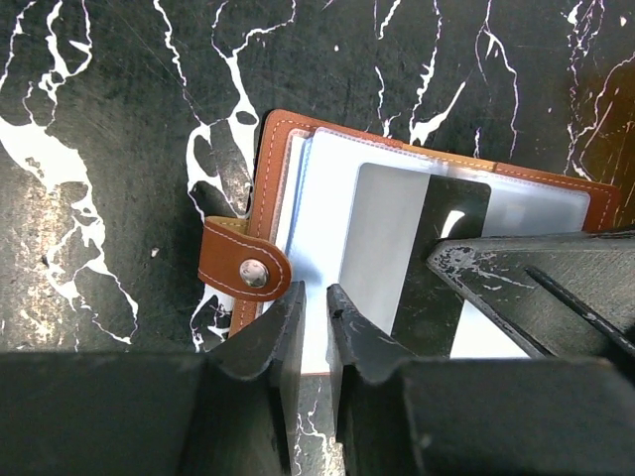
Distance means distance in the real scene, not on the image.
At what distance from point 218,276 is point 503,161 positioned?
0.144 m

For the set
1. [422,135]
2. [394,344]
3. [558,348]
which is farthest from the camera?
[422,135]

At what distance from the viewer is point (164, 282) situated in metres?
0.138

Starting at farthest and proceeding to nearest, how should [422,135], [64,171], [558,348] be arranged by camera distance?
[422,135] > [558,348] > [64,171]

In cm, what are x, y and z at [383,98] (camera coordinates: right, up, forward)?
(2.6, 5.8, 15.5)

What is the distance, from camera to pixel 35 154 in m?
0.116

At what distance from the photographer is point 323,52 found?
0.143 m

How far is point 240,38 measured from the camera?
13.1cm

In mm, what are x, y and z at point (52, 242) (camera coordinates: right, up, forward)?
(-85, 0, 122)

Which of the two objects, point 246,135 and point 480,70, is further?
point 480,70

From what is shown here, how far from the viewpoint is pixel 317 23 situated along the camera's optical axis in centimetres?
14.0

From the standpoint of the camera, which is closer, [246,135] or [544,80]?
[246,135]

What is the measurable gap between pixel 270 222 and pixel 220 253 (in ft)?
0.081

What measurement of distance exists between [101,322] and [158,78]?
85 mm

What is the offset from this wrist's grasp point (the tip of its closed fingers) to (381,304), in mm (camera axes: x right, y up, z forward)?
(30, -9, 23)

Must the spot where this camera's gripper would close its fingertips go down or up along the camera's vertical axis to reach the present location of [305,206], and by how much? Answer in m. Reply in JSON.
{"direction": "up", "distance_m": 0.033}

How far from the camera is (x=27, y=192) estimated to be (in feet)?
0.385

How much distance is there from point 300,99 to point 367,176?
39 mm

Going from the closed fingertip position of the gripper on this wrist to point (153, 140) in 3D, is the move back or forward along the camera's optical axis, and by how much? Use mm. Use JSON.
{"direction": "back", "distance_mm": 22}

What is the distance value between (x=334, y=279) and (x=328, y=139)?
5.6 cm

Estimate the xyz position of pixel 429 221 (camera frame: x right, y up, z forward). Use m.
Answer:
(0.048, 0.009, 0.170)

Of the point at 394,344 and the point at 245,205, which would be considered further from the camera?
the point at 245,205

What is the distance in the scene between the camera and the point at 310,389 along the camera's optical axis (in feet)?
0.561

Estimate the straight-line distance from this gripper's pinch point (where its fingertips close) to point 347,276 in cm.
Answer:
2.0

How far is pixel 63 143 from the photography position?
11.8 centimetres

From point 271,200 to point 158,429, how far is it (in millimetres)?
118

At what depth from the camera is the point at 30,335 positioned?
0.126m
